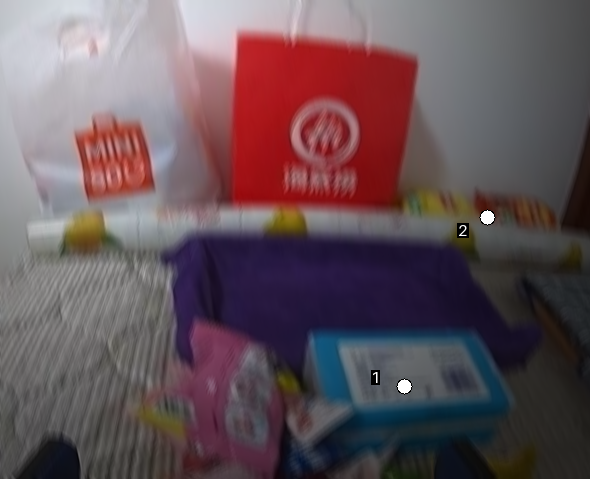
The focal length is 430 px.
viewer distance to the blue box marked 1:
0.29 m
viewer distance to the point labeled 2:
0.69 m
